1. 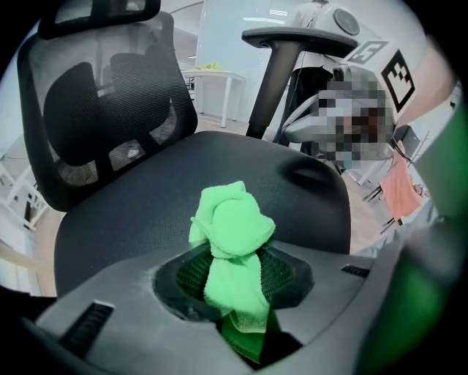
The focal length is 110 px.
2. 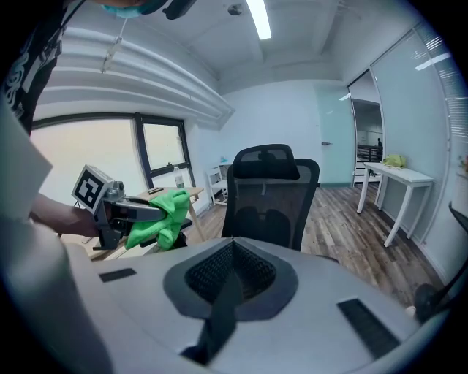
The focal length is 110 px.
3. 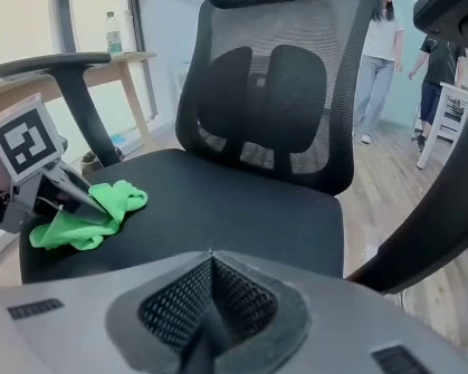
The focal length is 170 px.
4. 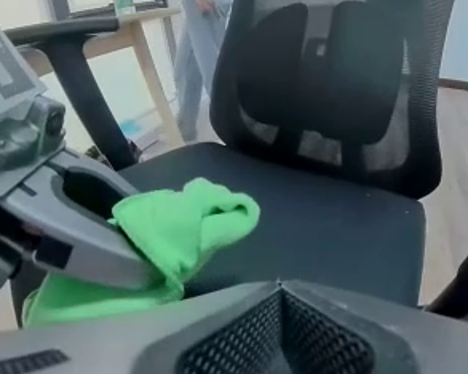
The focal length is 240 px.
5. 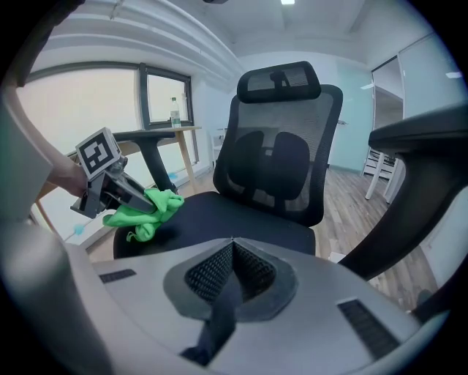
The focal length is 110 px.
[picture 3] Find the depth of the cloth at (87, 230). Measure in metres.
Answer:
0.178
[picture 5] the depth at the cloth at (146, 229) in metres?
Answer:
0.176
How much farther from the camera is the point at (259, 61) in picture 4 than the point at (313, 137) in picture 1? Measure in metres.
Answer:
0.338
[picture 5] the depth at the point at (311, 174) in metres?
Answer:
0.299
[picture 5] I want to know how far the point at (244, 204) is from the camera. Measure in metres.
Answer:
0.518
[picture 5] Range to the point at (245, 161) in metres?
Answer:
0.449
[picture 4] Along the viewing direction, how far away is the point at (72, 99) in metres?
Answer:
0.370
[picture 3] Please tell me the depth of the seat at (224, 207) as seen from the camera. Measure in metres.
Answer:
0.267
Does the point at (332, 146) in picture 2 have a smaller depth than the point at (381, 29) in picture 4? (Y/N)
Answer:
N
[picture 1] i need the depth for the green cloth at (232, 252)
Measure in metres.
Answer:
0.081
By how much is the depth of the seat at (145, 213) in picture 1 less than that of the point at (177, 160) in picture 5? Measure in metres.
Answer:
1.779
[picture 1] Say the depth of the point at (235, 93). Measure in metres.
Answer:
1.568
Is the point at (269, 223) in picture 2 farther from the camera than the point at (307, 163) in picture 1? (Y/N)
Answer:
Y
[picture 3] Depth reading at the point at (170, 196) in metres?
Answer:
0.284
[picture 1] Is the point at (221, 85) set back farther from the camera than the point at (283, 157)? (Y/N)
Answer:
Y
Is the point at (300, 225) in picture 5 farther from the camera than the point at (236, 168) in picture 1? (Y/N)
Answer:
Y
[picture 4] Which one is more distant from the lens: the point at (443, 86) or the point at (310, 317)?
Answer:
point at (443, 86)
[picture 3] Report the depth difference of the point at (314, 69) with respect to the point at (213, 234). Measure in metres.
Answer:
0.067
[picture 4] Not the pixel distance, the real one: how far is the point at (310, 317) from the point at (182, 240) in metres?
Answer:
0.081
